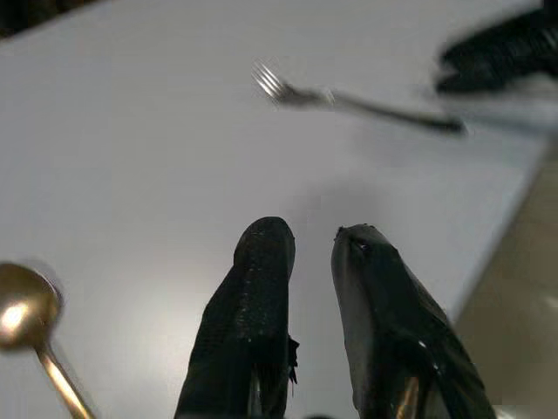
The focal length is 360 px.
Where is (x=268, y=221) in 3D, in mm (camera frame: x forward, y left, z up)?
(85, 3, -3)

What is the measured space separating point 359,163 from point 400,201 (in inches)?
1.65

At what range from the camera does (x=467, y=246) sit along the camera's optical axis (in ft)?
0.67

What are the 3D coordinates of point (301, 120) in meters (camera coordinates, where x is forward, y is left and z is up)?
(0.286, -0.016, 0.072)

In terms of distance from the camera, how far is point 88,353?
18.8 centimetres

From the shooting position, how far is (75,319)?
0.20 meters

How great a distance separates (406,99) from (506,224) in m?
0.12

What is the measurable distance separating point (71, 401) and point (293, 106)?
245 mm

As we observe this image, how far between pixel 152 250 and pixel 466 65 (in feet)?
0.78

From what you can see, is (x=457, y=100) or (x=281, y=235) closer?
(x=281, y=235)

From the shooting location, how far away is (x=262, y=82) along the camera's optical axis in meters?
0.33

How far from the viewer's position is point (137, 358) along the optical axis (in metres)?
0.18

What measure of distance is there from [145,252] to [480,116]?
25.3 cm

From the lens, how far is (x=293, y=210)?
0.23 metres

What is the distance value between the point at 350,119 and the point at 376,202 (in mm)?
84

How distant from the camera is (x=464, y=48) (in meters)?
0.23

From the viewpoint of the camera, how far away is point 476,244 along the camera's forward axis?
0.20 m

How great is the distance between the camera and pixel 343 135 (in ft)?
0.89

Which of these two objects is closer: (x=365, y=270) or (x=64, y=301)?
(x=365, y=270)

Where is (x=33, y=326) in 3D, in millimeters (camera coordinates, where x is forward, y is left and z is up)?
(202, 141, -66)

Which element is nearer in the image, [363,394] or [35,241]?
[363,394]
